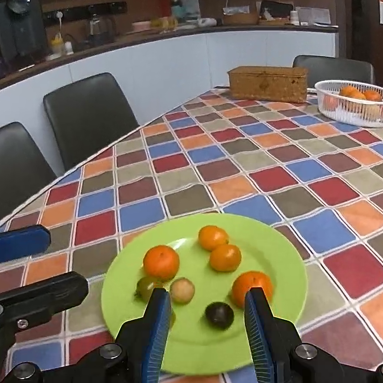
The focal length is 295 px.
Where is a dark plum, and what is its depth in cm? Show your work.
Pixel: (220, 315)
Edge pixels: (204, 312), (233, 319)
Apparent size = sqrt((233 - 204)**2 + (319 - 312)**2) = 30 px
Physical size ~ 2.8 cm
Depth = focal length * physical size / apparent size = 295 * 2.8 / 30 = 27.5 cm
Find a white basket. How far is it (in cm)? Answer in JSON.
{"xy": [358, 102], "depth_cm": 60.7}
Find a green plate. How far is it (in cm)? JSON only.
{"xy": [280, 251], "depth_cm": 32.4}
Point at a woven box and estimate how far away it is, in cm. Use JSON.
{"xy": [268, 83], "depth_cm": 84.5}
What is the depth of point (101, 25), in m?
1.353
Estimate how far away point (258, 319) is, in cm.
9.6
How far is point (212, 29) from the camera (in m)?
1.725
